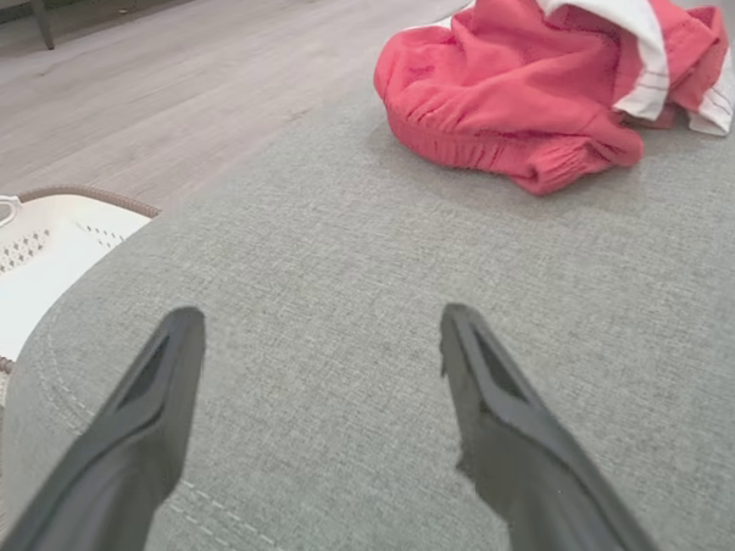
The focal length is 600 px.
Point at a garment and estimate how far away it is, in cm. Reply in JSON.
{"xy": [517, 87], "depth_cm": 24.2}
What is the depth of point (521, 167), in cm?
24.9
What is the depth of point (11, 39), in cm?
166.7
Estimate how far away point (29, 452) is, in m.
0.223
